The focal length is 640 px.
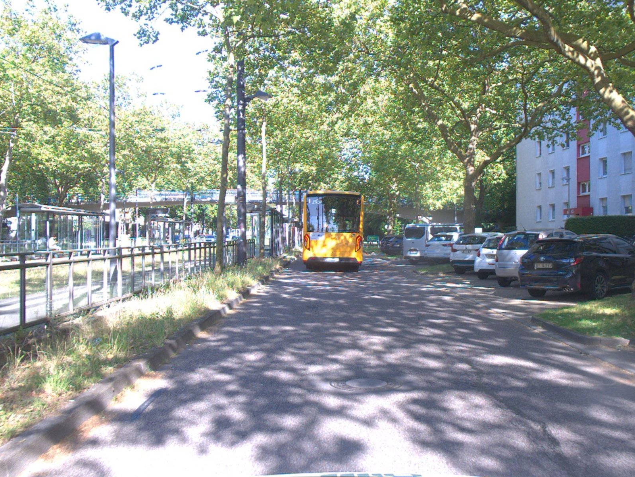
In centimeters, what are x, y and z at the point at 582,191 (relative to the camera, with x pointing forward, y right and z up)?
(4862, 2038, 341)

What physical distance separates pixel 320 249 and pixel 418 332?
642 inches

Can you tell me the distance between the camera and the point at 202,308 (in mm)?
11223

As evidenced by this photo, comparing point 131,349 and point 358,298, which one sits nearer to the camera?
point 131,349

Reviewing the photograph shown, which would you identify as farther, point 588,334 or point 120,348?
point 588,334

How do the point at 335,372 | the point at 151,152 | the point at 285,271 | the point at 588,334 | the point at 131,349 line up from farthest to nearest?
the point at 151,152 → the point at 285,271 → the point at 588,334 → the point at 131,349 → the point at 335,372

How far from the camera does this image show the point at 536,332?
10.0m

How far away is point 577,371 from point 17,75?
27.5 meters

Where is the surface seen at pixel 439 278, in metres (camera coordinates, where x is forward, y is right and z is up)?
(21.77, 4.17, -1.30)

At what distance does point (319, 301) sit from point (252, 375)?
7.57 metres

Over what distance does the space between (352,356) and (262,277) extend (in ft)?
39.5

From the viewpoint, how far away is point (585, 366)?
7372mm

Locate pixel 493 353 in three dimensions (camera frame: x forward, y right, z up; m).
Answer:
(8.23, 2.29, -1.41)

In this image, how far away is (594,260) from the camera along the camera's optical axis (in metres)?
14.1

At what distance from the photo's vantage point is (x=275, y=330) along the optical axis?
1012 cm

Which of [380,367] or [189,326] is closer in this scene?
[380,367]

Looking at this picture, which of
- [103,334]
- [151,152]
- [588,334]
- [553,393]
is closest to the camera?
[553,393]

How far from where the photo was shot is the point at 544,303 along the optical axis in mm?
13546

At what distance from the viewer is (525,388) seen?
21.0 feet

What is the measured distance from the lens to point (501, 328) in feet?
34.5

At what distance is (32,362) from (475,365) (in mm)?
4916

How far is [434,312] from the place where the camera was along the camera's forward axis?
12.7 metres

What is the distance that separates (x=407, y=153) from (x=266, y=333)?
3259 cm
